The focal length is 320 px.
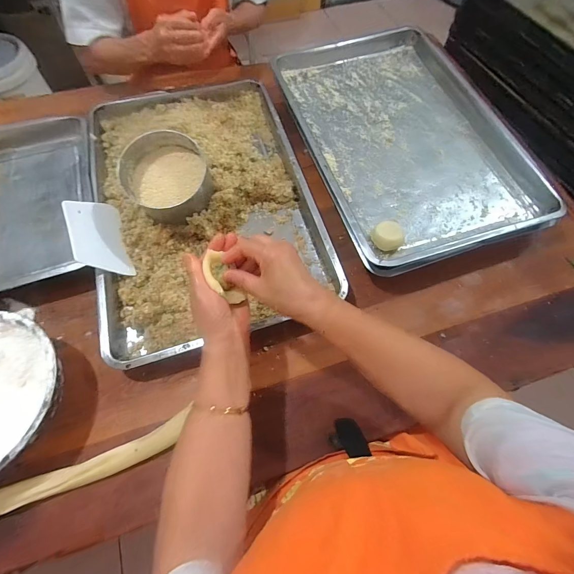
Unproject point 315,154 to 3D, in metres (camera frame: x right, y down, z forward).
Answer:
(0.056, -0.258, 0.607)

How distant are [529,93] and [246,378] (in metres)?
0.883

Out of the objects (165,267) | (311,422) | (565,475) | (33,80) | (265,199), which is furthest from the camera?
(33,80)

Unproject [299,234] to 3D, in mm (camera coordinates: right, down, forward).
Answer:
(24, -103, 609)

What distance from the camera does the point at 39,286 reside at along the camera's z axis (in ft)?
1.874

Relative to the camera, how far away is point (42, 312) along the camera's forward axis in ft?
1.822

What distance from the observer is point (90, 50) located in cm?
67.8

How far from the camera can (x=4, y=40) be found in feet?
4.327

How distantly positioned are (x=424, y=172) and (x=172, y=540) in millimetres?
699

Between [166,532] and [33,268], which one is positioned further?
[33,268]

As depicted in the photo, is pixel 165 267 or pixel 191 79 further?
pixel 191 79

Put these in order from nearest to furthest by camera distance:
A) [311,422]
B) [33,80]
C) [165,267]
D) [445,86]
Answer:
[311,422] → [165,267] → [445,86] → [33,80]

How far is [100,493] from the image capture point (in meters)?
0.451

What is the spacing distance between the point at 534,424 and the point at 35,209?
84.8cm

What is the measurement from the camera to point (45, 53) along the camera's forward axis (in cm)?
141.5

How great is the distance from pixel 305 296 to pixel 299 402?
0.721ft

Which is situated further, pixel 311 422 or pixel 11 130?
pixel 11 130

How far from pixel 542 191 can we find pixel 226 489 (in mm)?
715

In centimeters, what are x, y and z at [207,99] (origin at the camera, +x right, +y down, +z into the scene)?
(-18.7, -44.3, 73.8)

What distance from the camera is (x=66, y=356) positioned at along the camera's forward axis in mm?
527

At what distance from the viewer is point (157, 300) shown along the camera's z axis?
0.546 meters

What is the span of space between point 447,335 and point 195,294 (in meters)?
0.414

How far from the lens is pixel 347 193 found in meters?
0.616
